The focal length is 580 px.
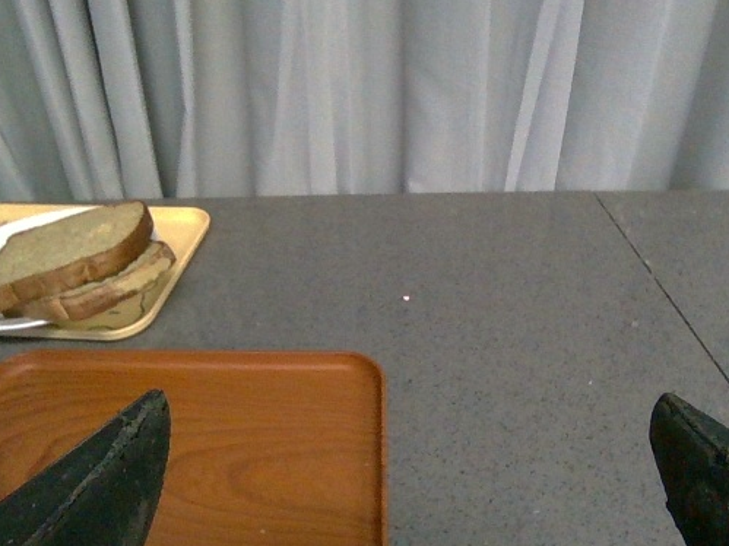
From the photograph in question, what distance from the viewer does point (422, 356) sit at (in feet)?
1.53

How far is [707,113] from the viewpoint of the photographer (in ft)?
2.21

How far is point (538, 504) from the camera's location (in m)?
0.35

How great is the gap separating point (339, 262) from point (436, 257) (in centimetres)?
9.9

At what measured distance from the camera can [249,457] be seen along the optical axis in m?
0.38

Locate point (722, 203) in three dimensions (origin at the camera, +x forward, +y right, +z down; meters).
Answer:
(0.698, 0.431, -0.084)

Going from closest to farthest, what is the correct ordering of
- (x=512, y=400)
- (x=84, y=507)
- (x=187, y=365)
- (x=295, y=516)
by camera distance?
(x=84, y=507) < (x=295, y=516) < (x=512, y=400) < (x=187, y=365)

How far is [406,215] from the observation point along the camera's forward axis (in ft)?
2.23

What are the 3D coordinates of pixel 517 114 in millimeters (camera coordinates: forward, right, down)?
(643, 169, -175)

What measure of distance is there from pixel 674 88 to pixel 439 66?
0.28 m

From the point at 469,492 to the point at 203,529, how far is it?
16.3 centimetres

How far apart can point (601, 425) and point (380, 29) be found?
0.45 meters

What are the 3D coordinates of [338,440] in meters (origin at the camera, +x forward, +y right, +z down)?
(0.396, -0.018, 0.114)

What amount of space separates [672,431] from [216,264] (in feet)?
1.77

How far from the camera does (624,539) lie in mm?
334

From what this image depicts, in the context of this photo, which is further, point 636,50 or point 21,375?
point 636,50

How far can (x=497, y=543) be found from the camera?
332 millimetres

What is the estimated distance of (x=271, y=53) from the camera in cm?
61.2

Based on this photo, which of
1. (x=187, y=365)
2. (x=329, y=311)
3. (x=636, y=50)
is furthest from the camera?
(x=636, y=50)

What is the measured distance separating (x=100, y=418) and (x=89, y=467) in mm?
382

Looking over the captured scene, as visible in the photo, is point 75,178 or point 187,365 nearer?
point 187,365

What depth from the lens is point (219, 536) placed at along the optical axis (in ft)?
1.10

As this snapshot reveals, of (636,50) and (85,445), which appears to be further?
(636,50)
